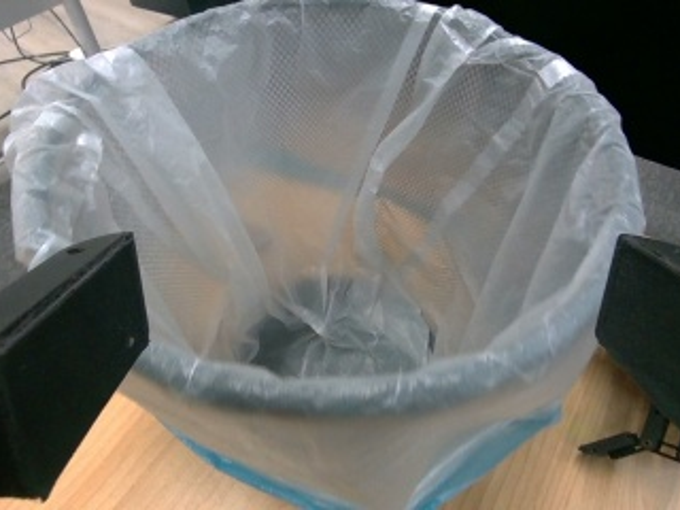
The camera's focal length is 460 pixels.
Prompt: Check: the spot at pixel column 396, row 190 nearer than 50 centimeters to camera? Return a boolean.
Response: True

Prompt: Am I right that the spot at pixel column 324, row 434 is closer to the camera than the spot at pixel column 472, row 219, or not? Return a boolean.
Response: True

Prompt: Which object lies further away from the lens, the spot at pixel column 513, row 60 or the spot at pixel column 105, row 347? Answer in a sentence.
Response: The more distant is the spot at pixel column 513, row 60.

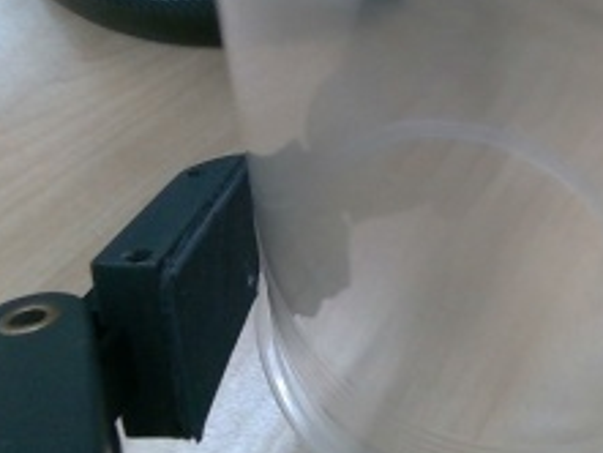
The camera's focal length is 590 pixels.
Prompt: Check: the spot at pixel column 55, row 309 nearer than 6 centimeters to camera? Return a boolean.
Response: False

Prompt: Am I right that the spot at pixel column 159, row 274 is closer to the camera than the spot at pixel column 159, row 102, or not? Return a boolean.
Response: True

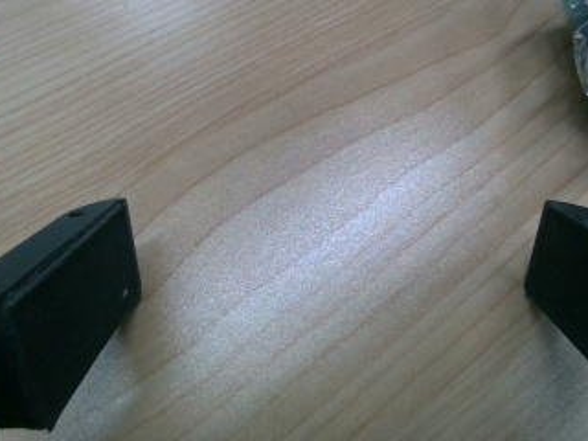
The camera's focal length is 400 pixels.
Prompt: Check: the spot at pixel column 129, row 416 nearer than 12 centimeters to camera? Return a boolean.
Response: True

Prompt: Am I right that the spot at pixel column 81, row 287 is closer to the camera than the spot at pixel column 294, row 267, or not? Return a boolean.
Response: True

